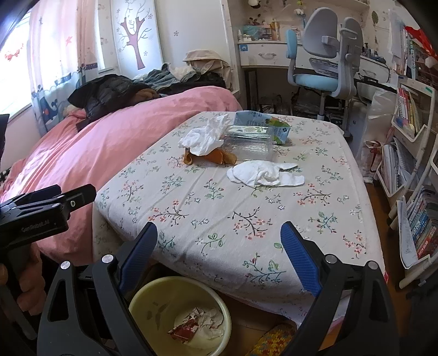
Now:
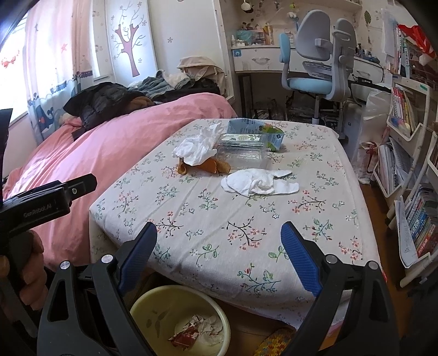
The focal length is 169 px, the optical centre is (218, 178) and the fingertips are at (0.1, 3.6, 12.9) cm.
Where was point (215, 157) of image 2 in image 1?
[221, 148]
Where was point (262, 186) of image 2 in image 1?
[268, 177]
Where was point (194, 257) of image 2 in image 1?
[200, 245]
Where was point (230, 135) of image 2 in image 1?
[237, 127]
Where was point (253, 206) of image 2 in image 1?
[259, 196]
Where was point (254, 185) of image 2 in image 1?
[260, 176]
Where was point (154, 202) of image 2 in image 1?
[160, 191]
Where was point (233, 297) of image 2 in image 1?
[237, 288]
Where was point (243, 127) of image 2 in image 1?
[249, 120]
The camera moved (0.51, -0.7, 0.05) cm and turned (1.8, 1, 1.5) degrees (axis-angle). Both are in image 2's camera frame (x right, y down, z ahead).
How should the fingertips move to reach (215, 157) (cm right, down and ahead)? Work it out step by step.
Same point in image 1: (221, 148)
Lens distortion: small
With the camera's turn undone = (221, 148) rotated by (-1.8, -1, -1.5) degrees = (217, 153)
Disparity in y = 153 - 157 = -4 px, too small to triangulate
Estimated depth ≈ 32.1 cm
Right of the camera = (x - centre x) × depth / focal length = (215 - 218) × 32.1 / 169 = -0.6 cm
Down from the camera = (y - centre y) × depth / focal length = (157 - 178) × 32.1 / 169 = -4.0 cm
From the fingertips = (right, down, depth) - fingertips = (-0.6, -4.0, 32.1) - (0.1, 3.6, 12.9) = (-0.7, -7.6, 19.2) cm
Between the fingers? no
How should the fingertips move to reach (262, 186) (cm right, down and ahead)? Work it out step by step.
Same point in image 1: (268, 177)
Lens distortion: small
With the camera's turn undone = (268, 177) rotated by (-1.8, -1, -1.5) degrees = (265, 181)
Disparity in y = 181 - 186 = -5 px, too small to triangulate
Estimated depth ≈ 25.6 cm
Right of the camera ≈ 6.9 cm
Down from the camera ≈ 1.2 cm
From the fingertips = (right, down, depth) - fingertips = (6.9, 1.2, 25.6) - (0.1, 3.6, 12.9) = (6.8, -2.4, 12.7) cm
Between the fingers? no
